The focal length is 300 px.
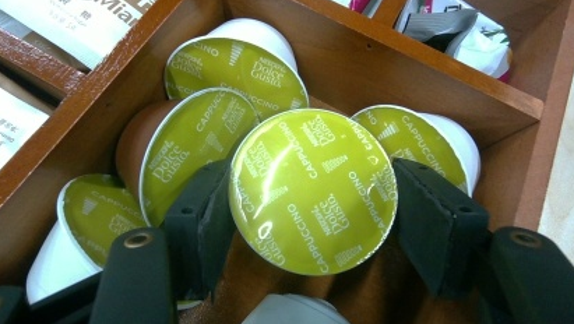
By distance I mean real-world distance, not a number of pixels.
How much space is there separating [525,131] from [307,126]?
73mm

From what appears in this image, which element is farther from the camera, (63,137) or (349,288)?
(349,288)

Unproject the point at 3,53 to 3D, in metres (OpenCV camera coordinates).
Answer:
(-0.082, -0.031, 0.087)

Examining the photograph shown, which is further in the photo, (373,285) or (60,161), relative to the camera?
(373,285)

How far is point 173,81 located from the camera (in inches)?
4.23

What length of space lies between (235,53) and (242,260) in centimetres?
7.8

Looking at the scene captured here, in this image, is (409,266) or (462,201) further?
(409,266)

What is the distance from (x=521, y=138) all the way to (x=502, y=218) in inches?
1.17

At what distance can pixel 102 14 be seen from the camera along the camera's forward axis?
10.5 centimetres

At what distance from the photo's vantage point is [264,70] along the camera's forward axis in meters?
0.099

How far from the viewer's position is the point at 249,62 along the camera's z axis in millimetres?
97

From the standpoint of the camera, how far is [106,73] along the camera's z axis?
8.7 centimetres

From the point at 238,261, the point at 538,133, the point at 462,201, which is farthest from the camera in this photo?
the point at 238,261

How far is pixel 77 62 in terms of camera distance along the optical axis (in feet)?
0.319

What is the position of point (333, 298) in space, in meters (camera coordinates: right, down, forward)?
(0.018, 0.054, 0.120)

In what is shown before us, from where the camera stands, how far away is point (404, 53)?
100mm

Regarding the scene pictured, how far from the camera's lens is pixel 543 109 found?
96 mm

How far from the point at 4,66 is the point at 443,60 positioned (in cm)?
14.2

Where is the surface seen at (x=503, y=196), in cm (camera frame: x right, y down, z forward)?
(6.6, 1.0, 9.2)

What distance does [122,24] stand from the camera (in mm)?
106

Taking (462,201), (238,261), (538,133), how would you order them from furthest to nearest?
(238,261), (538,133), (462,201)

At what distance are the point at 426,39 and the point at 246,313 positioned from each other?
0.120 metres

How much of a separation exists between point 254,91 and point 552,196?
0.147 m
